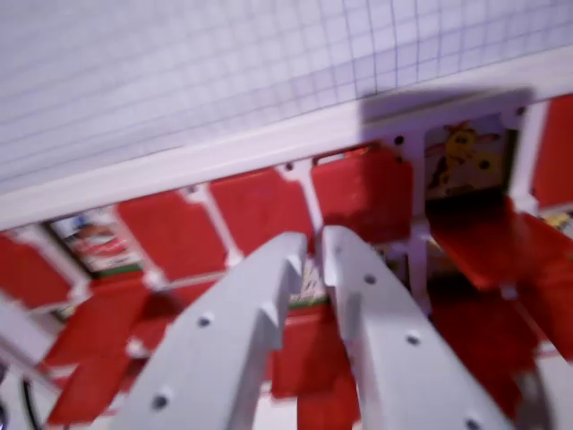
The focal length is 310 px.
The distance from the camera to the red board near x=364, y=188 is 9 centimetres.
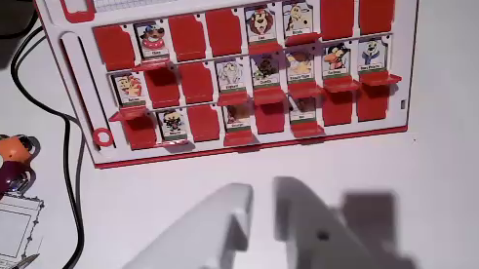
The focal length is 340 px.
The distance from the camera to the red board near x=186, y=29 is 28 centimetres.
